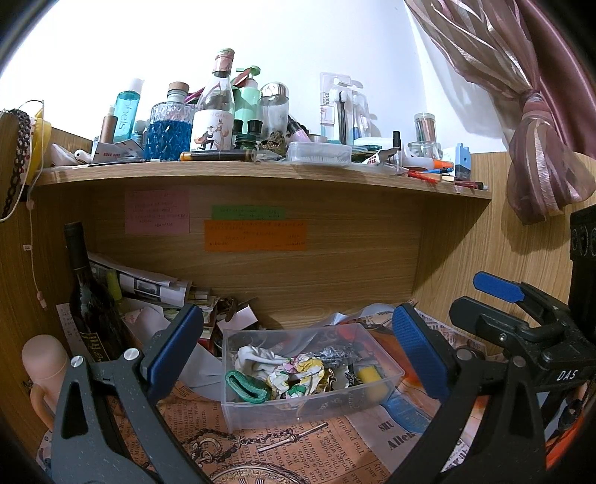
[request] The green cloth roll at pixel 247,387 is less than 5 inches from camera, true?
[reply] No.
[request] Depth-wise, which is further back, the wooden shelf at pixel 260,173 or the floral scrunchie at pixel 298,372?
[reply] floral scrunchie
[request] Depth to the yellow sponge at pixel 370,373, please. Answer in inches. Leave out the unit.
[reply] 12.7
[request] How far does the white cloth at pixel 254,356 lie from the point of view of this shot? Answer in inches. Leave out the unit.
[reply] 12.5
